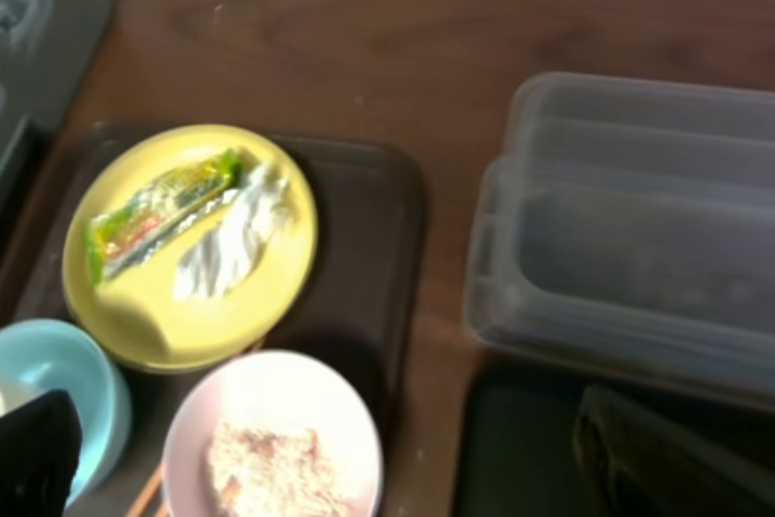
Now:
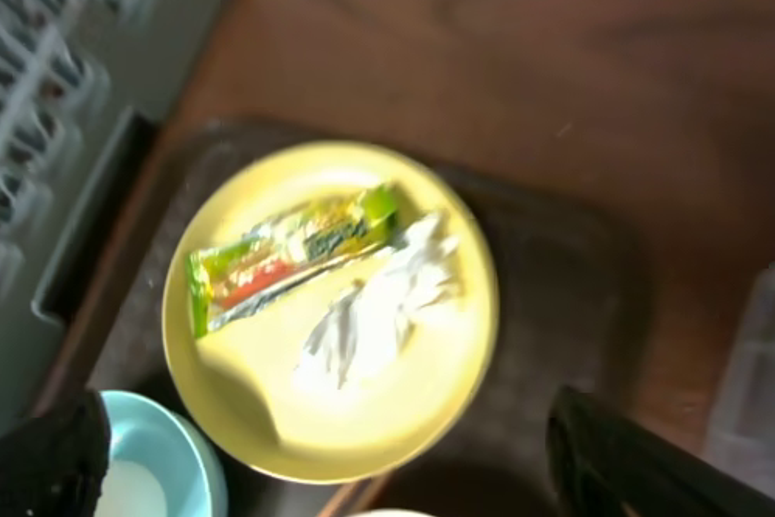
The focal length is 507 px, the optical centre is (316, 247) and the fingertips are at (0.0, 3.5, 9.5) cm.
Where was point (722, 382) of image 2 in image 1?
[470, 244]
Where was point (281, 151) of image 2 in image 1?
[153, 137]
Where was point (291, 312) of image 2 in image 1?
[169, 253]
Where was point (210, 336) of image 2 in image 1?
[106, 284]
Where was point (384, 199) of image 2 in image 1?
[231, 159]
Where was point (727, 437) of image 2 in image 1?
[474, 278]
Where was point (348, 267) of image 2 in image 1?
[210, 212]
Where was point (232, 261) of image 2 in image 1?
[119, 223]
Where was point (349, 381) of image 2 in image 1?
[217, 290]
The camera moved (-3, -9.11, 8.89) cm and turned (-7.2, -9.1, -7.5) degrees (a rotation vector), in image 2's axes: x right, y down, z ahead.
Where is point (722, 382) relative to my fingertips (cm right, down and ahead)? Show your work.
Same point in image 1: (470, 244)
Lens distortion: small
Corrected for the turn = (470, 244) rotated by (7.2, 9.1, 7.5) degrees = (568, 205)
Shift in y = 205 − 382 = -177 px
Pixels from centre = 205 − 247 = -42 px
Depth = (focal length × move down − pixels from centre × move ahead) ÷ shift = (507 × (-9.11) − (-42) × 8.89) ÷ (-177) = (-4618.77 − (-373.38)) ÷ (-177) = -4245.39 ÷ (-177) = 24.0 cm
Right of the camera ≈ 19.5 cm
Down from the camera ≈ 6.5 cm
Offset = (right, down, depth) − fingertips = (19.5, 6.5, 24.0) − (0.0, 3.5, 9.5) = (19.5, 3.0, 14.5) cm
Between the fingers? no
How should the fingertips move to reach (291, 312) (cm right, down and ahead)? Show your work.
Same point in image 1: (169, 253)
Lens distortion: small
Corrected for the turn = (169, 253) rotated by (7.2, 9.1, 7.5) degrees = (257, 176)
Shift in y = 176 − 312 = -136 px
Pixels from centre = 176 − 247 = -71 px
Depth = (focal length × move down − pixels from centre × move ahead) ÷ shift = (507 × (-9.11) − (-71) × 8.89) ÷ (-136) = (-4618.77 − (-631.19)) ÷ (-136) = -3987.58 ÷ (-136) = 29.3 cm
Right of the camera = (x − centre x) × depth ÷ focal length = (291 − 316) × 29.3 ÷ 507 = -1.4 cm
Down from the camera = (y − centre y) × depth ÷ focal length = (312 − 247) × 29.3 ÷ 507 = 3.8 cm
Offset = (right, down, depth) − fingertips = (-1.4, 3.8, 29.3) − (0.0, 3.5, 9.5) = (-1.4, 0.3, 19.8) cm
Between the fingers? no
